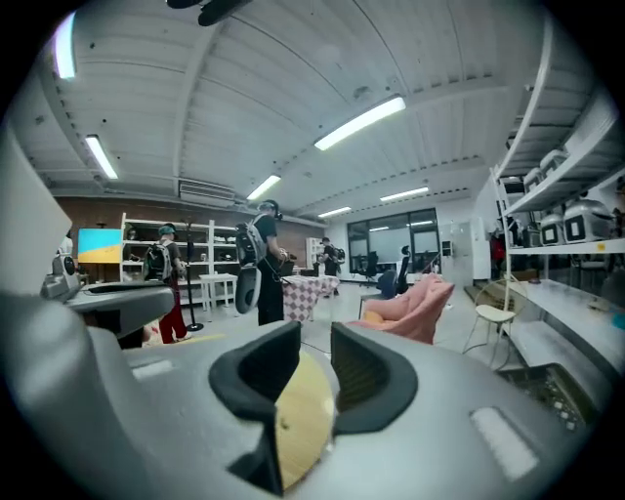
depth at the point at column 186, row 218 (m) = 2.93
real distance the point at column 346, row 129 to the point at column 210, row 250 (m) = 3.39
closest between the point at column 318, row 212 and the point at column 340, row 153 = point at column 340, row 153
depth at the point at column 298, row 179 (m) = 2.99
